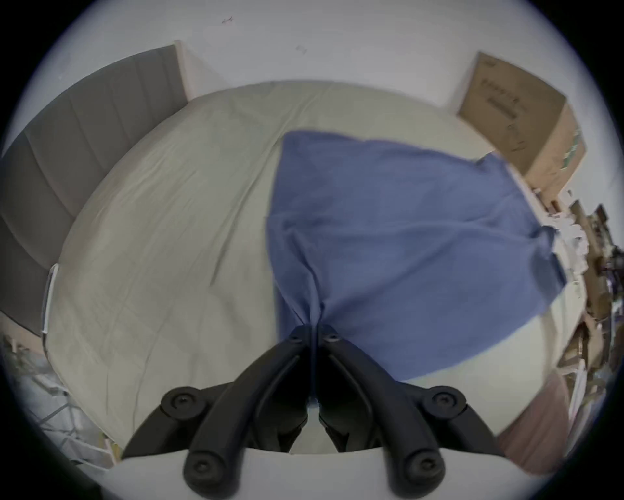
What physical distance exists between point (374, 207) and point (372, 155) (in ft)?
0.39

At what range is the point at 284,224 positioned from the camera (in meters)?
0.18

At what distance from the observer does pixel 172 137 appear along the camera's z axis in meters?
0.33

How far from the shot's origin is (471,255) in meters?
0.17

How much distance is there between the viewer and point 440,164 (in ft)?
0.87

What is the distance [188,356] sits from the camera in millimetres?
112

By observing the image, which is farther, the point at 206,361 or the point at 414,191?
the point at 414,191

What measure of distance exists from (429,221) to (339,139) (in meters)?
0.20

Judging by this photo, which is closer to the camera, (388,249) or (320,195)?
(388,249)

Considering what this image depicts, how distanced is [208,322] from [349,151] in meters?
0.28

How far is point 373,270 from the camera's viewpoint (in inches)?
6.00

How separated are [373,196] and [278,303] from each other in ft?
0.52

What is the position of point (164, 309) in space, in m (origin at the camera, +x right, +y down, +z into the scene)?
(-0.136, 0.054, 0.129)

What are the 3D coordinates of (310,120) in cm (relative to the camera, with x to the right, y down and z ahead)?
(-0.4, -27.1, 32.3)

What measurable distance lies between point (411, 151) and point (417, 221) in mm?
181

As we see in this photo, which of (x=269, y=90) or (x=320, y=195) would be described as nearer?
(x=320, y=195)

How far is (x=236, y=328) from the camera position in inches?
5.06

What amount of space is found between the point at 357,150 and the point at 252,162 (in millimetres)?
160

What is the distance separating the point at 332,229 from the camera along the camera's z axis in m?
0.18

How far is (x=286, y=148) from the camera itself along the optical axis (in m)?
0.25

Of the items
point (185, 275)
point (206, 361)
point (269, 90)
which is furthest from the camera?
point (269, 90)

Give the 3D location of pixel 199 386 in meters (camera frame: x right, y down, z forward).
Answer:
(-0.088, 0.106, 0.101)

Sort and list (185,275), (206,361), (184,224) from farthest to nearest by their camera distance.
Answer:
(184,224) > (185,275) > (206,361)
